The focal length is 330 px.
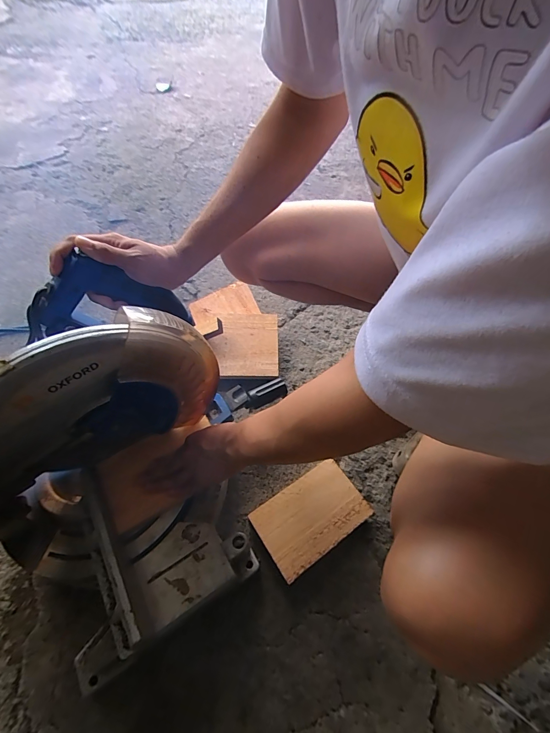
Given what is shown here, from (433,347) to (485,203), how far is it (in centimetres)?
5.9

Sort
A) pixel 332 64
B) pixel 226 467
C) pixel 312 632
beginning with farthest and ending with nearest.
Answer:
pixel 312 632 > pixel 226 467 > pixel 332 64

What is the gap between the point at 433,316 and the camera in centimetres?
14.6

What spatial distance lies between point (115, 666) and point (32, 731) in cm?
12.7

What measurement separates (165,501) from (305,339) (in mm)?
446

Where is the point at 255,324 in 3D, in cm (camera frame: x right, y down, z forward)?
(-4.4, -9.3, 71.6)

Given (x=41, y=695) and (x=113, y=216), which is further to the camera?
(x=113, y=216)

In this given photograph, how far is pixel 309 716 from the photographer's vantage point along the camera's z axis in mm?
416

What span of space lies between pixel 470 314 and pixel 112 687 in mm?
605

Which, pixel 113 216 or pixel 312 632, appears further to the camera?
pixel 113 216

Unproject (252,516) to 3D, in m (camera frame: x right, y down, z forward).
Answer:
(-0.036, 0.241, 0.525)

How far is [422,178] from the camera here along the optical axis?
0.622 feet

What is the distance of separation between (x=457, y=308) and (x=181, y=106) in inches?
76.93

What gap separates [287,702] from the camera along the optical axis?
422 millimetres

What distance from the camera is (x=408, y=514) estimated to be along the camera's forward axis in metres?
0.251

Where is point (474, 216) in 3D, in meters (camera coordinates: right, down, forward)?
(0.078, -0.059, 0.128)

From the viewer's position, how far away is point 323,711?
41.8 cm

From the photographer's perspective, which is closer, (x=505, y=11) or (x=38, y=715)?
(x=505, y=11)

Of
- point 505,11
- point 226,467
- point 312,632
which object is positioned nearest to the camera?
point 505,11

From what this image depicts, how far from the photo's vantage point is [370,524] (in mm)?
543

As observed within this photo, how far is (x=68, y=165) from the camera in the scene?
1216 millimetres

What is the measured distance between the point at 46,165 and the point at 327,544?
1.554m

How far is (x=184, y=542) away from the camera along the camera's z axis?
448 millimetres
